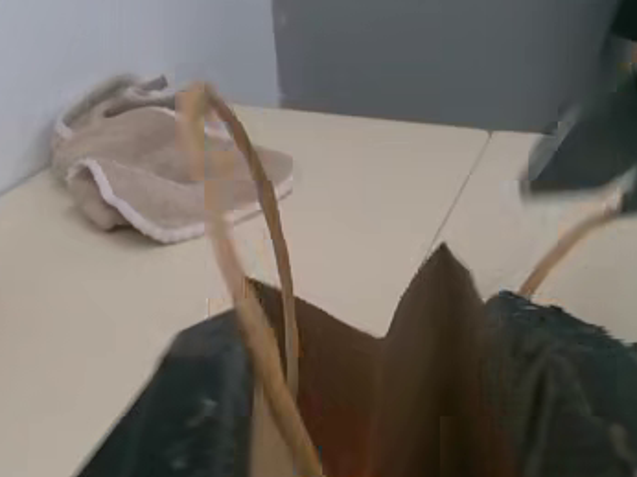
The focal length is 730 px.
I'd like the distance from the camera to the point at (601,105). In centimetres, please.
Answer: 22.9 cm
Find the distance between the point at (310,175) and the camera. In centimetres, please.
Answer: 65.9 cm
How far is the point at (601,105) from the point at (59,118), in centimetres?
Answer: 56.9 cm
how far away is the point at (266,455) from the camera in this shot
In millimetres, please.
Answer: 81 mm
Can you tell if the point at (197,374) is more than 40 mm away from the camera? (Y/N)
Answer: Y
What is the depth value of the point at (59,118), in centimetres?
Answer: 68.7 cm
